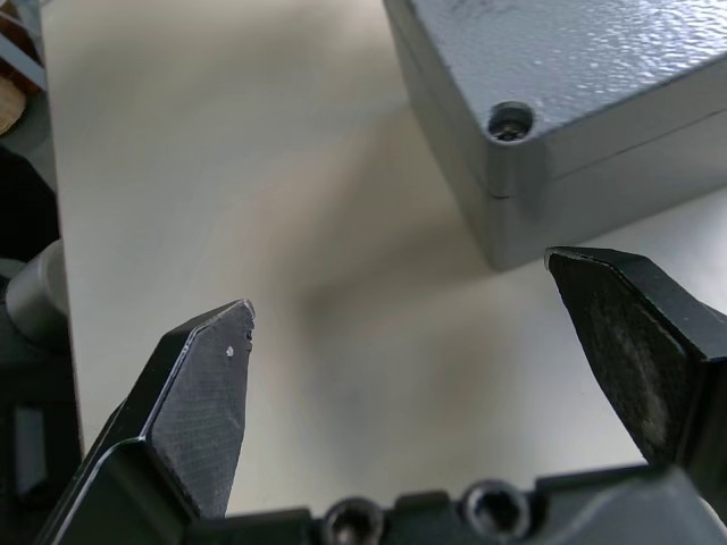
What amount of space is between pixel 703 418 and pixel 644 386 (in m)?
0.011

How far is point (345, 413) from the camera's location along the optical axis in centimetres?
11.0

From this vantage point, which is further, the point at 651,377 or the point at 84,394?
the point at 84,394

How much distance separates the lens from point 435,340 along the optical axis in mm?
115

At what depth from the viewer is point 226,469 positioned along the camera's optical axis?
0.259 feet

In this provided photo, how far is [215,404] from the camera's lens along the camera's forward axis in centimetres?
7.9

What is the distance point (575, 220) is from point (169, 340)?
91mm

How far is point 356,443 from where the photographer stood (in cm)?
10.6

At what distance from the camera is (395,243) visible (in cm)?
13.1

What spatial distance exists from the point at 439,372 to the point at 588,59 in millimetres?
74

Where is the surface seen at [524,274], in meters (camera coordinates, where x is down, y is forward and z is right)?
(0.001, 0.114, 0.041)

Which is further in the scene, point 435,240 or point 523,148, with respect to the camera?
point 435,240

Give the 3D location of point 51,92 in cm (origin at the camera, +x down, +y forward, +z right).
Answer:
(-8.2, 20.2, -14.4)

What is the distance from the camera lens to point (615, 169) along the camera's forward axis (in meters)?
0.091

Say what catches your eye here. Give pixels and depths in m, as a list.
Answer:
- box [591, 204]: 0.100 m

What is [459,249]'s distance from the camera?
124 millimetres

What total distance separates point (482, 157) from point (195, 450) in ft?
0.234

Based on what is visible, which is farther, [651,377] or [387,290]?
[387,290]
